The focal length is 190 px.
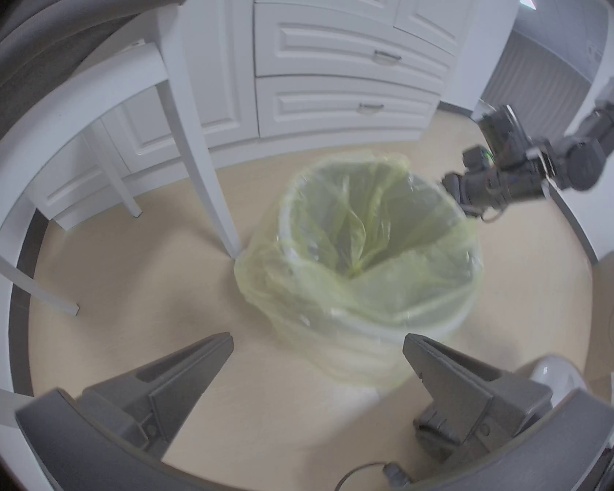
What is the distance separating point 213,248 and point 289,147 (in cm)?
42.1

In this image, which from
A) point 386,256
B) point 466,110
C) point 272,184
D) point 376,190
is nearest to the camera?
point 376,190

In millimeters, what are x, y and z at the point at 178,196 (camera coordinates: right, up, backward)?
(-384, 144, -493)

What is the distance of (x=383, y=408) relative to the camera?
0.265 m

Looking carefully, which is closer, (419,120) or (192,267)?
(192,267)

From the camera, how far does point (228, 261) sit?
0.402m

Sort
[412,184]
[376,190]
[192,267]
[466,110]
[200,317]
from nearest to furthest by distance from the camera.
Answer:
[412,184], [376,190], [200,317], [192,267], [466,110]

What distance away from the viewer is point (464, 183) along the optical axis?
22.1 cm

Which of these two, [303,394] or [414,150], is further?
[414,150]

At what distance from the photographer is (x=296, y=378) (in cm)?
29.4

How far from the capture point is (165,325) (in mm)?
314

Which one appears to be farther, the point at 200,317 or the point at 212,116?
the point at 212,116

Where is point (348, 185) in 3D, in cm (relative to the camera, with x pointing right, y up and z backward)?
(5.8, 8.5, -25.8)

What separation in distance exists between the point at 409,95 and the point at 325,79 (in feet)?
1.224

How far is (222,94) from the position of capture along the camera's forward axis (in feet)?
1.230

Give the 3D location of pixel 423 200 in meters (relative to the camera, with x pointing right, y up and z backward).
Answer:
(0.154, 0.060, -0.221)

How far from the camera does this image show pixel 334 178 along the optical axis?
0.246m

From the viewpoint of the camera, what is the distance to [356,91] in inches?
19.34

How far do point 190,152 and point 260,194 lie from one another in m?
0.340

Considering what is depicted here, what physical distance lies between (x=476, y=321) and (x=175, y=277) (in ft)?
2.392

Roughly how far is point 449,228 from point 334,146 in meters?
0.605

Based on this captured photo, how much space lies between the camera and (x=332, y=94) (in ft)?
1.584

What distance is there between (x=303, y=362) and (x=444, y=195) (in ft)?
1.138
